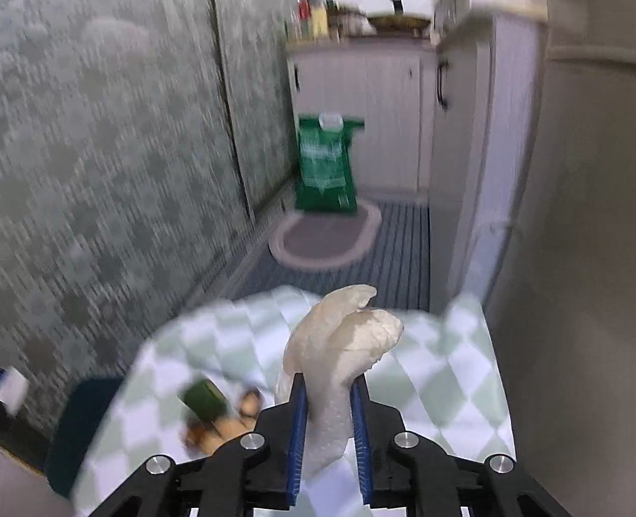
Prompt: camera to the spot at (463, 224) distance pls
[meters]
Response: 0.440 m

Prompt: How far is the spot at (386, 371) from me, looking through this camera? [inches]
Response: 7.4 in

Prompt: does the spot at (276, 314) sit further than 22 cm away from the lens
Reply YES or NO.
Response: YES

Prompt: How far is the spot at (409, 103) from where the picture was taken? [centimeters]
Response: 110.3 cm

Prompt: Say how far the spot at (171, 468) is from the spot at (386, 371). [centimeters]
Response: 15.5 cm

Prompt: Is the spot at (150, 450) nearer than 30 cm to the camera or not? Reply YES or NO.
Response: YES

